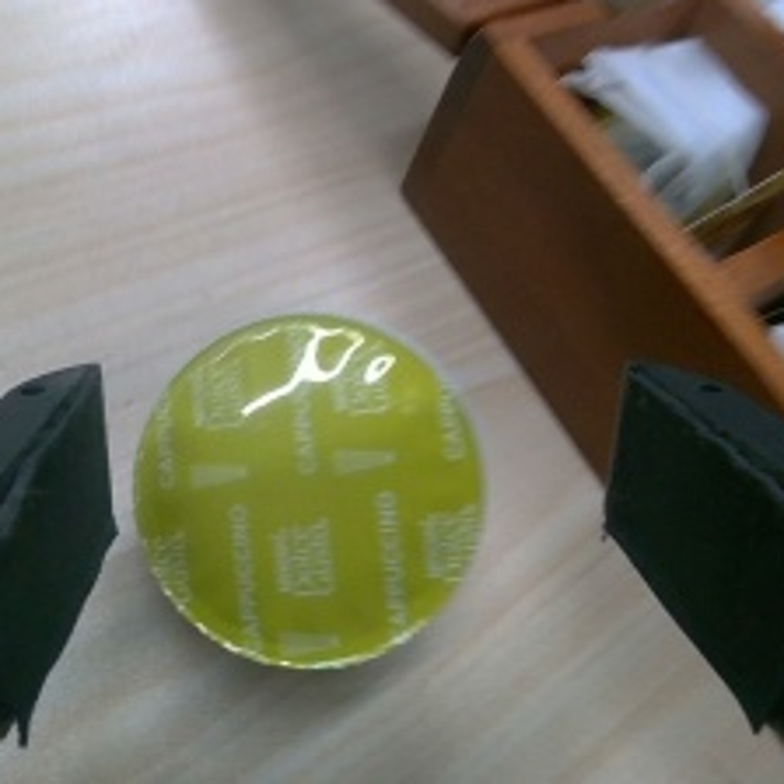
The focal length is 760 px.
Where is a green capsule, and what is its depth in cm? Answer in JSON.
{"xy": [309, 484], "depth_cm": 10.8}
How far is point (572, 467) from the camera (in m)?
0.16
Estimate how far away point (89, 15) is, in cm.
19.6
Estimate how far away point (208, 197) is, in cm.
17.8
